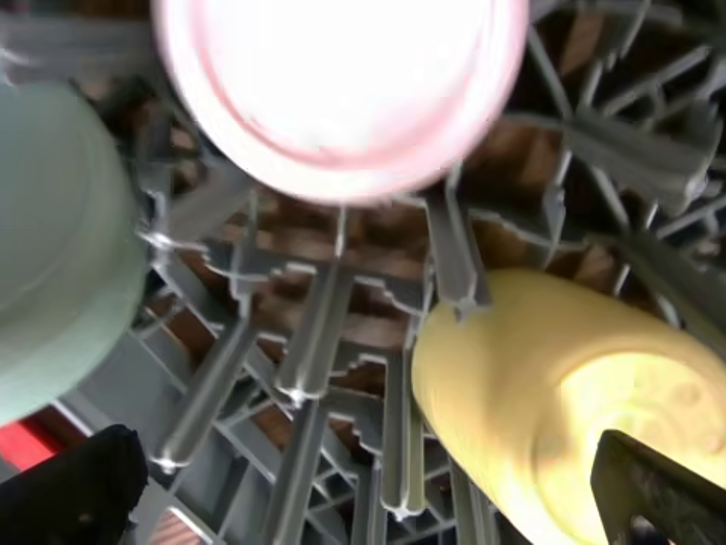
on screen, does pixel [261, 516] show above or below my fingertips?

below

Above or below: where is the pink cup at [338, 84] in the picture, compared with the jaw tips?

above

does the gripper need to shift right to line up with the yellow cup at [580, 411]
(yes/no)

yes

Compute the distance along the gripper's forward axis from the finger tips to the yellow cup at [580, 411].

approx. 2.0 cm

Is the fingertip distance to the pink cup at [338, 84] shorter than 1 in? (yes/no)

no

